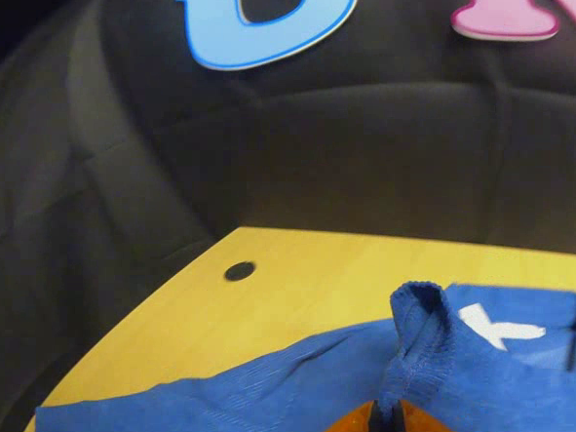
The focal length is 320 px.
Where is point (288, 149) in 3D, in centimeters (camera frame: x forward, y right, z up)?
(49.5, -0.3, 12.0)

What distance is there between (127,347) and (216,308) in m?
0.177

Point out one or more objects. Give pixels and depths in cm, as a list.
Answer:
- yellow table (331, 277): 42.4 cm

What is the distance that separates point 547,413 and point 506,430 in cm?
4.1

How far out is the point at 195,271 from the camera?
0.579 m

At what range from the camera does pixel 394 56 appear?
1.093ft

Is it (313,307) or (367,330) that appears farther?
(313,307)

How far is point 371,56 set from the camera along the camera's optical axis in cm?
34.9

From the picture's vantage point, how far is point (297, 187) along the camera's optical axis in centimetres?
53.2

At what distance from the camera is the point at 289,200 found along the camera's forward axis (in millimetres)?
559

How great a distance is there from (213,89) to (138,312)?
44.9 cm

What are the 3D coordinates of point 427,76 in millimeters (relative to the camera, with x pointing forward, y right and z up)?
(325, 151, 204)

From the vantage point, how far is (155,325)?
1.466 ft

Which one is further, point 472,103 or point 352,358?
point 472,103

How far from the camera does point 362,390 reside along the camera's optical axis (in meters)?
0.224

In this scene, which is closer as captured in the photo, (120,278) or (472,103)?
(472,103)

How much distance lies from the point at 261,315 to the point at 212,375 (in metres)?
0.115

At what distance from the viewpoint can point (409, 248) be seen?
44.3cm
